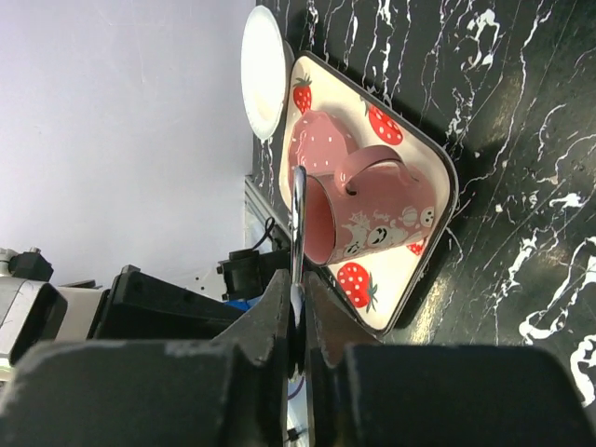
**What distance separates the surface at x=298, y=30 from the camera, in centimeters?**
54.8

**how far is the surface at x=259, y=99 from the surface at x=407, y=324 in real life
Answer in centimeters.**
46.9

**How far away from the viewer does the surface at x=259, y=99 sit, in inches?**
26.3

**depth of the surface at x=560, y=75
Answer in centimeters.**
24.0

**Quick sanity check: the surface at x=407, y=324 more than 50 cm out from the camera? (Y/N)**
N.

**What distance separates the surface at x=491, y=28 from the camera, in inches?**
10.9

